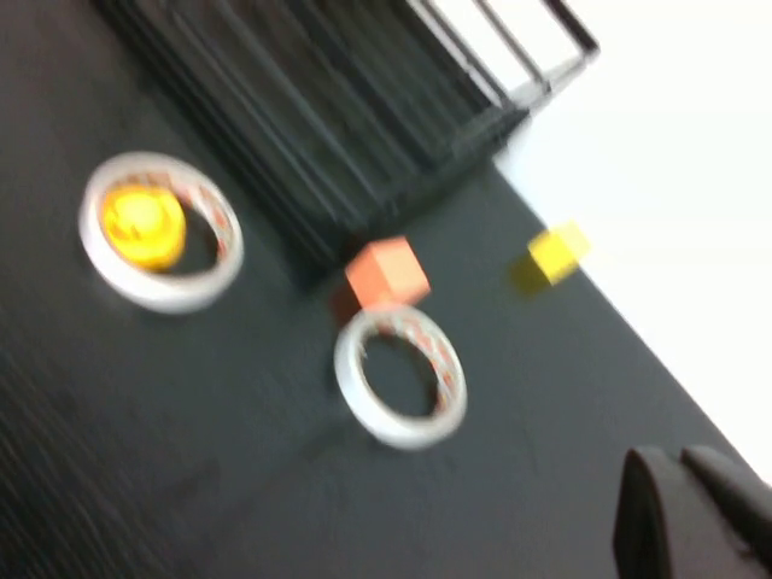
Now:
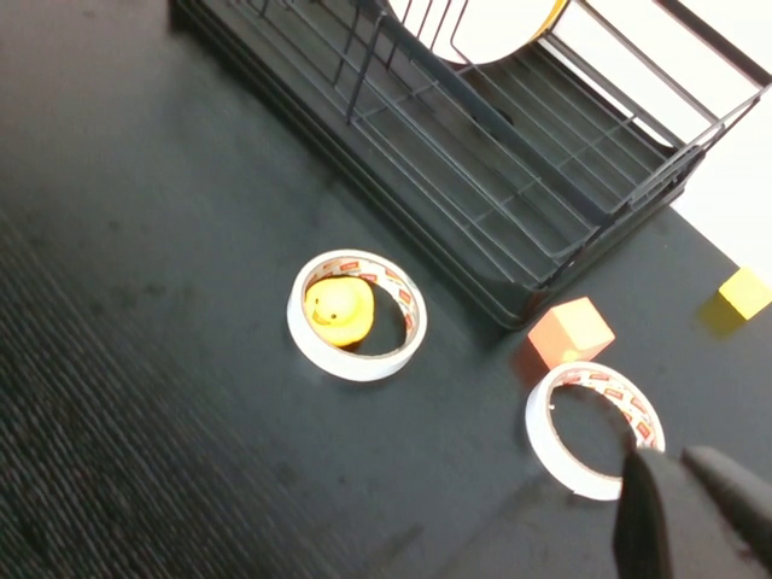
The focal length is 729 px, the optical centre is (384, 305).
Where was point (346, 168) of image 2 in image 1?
[165, 69]
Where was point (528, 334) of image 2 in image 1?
[347, 274]
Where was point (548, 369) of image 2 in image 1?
[362, 311]
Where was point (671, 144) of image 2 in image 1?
[498, 100]
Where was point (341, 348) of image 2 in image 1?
[142, 267]
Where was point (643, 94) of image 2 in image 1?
[479, 48]
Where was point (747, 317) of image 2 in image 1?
[551, 281]
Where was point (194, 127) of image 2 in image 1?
out of view
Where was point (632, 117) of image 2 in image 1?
[468, 70]
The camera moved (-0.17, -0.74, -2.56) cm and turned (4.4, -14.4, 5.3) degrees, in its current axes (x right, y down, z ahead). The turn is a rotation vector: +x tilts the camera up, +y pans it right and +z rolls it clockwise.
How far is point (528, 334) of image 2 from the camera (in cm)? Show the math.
Same point in image 1: (347, 274)
Lens distortion: small
Without the rotation = (347, 274) rotated by (-4.4, 14.4, -5.3) degrees = (532, 325)
Shift in y = 325 - 334 = -9 px, too small to triangulate
Estimated depth: about 53.8 cm
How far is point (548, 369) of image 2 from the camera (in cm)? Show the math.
Same point in image 1: (362, 311)
Lens distortion: small
Without the rotation = (362, 311) rotated by (-4.4, 14.4, -5.3) degrees = (551, 362)
Shift in y = 362 - 369 = -7 px, too small to triangulate
Estimated depth: about 52.8 cm
